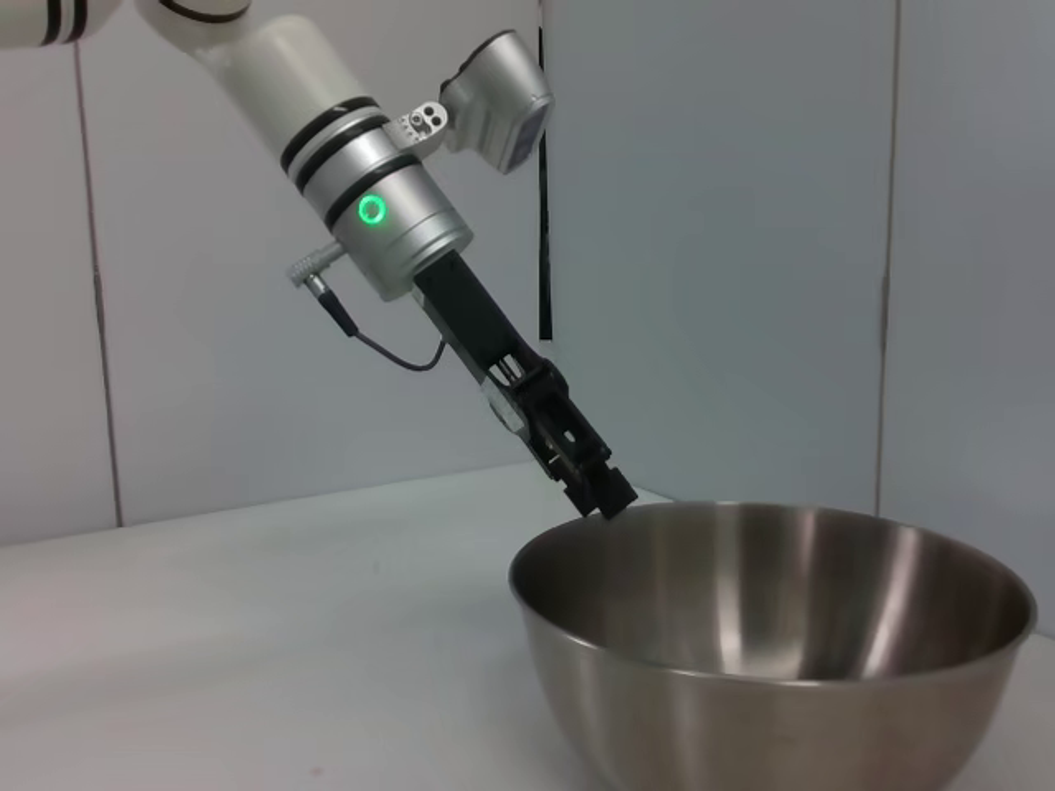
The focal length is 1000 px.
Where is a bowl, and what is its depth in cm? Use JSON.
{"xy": [727, 646], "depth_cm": 51.5}
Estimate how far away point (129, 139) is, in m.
0.78
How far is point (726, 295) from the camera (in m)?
0.78
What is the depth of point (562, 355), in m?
0.99
